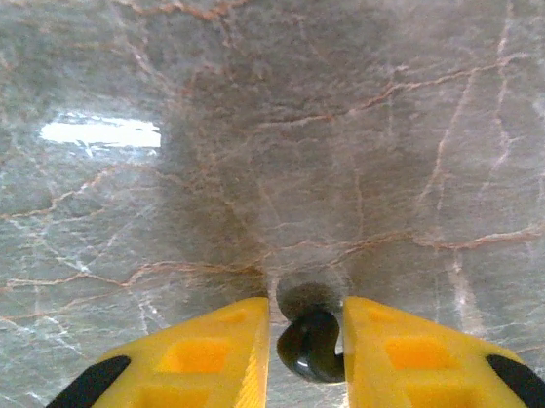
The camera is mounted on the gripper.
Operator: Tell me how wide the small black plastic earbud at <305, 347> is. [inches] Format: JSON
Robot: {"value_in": 0.5}
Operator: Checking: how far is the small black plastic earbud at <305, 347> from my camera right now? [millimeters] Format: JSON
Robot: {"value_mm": 88}
